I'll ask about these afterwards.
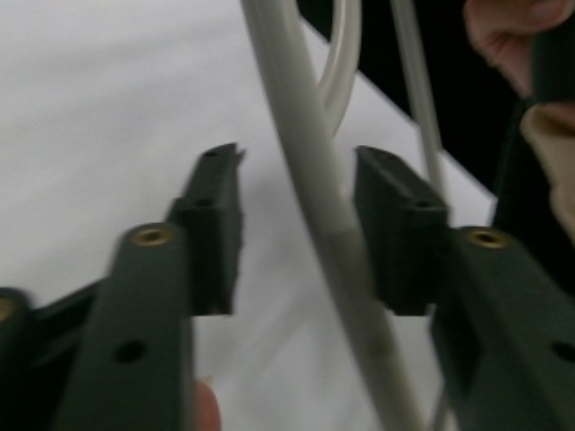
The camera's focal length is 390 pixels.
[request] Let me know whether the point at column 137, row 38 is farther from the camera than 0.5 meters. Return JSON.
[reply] {"estimate": false}
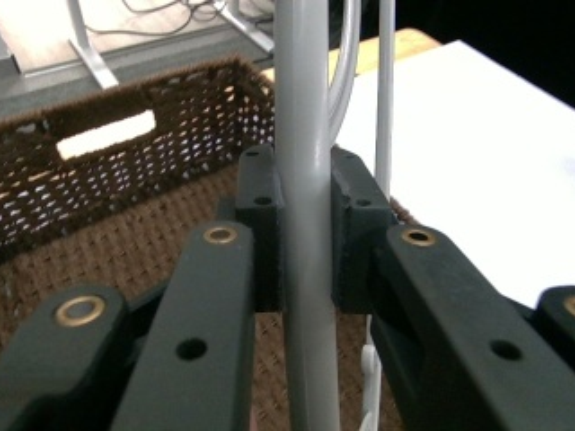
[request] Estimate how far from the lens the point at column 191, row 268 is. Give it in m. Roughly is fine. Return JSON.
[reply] {"estimate_m": 0.07}
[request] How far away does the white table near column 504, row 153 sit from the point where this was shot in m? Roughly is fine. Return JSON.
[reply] {"estimate_m": 0.52}
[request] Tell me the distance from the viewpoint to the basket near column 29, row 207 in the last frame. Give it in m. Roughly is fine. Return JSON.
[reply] {"estimate_m": 0.31}
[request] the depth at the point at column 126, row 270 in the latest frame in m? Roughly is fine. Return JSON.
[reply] {"estimate_m": 0.33}
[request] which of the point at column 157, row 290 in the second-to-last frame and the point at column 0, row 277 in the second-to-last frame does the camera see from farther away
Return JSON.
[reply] {"estimate": "point at column 0, row 277 in the second-to-last frame"}
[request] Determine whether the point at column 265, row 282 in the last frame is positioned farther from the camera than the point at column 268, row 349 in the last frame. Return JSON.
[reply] {"estimate": false}
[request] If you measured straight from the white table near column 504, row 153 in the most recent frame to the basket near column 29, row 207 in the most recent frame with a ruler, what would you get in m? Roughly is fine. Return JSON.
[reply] {"estimate_m": 0.54}
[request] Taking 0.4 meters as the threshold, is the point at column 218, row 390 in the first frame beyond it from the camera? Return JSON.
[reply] {"estimate": false}
